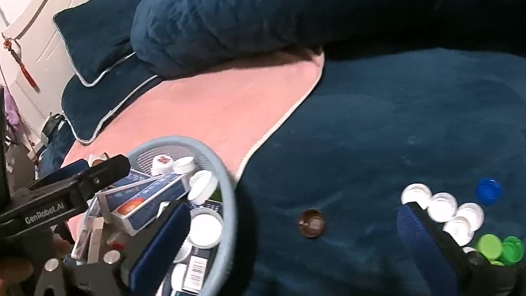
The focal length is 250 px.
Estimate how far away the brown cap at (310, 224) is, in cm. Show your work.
True size ≈ 2.9 cm
Edges: (297, 224), (325, 224)
Size in the image = 325 - 297 = 28 px
Distance from the camera = focal length * true size / size in the image = 250 * 2.9 / 28 = 25.9 cm
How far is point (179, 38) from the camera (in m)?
0.54
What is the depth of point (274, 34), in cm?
46.2
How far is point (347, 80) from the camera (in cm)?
43.2
